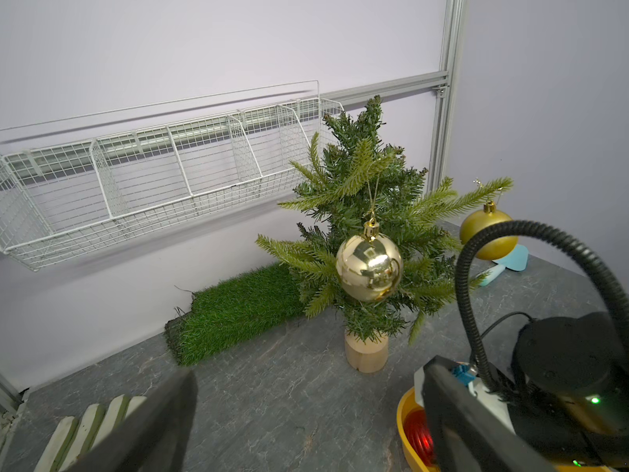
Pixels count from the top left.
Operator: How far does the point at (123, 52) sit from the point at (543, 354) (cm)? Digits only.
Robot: 63.2
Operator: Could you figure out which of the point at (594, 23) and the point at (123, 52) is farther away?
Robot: point at (594, 23)
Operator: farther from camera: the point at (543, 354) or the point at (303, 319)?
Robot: point at (303, 319)
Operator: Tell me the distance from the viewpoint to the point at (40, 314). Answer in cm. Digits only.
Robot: 49.3
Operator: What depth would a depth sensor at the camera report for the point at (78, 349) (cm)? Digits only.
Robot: 54.9
